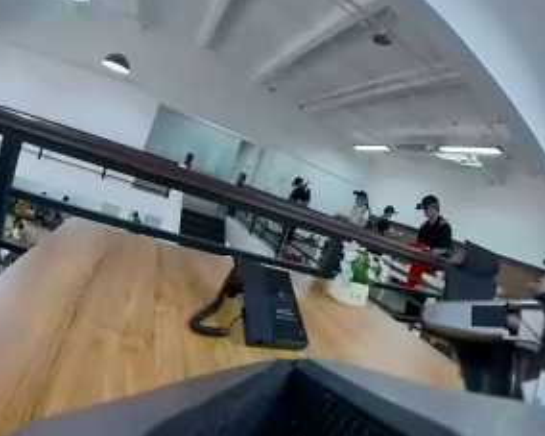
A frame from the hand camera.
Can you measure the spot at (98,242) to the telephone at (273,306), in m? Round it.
The distance is about 0.5 m.
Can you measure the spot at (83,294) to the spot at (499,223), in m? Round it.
The distance is about 5.8 m.
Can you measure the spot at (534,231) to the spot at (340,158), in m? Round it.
The distance is about 4.0 m.
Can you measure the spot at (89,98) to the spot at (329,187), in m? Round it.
The distance is about 5.3 m.
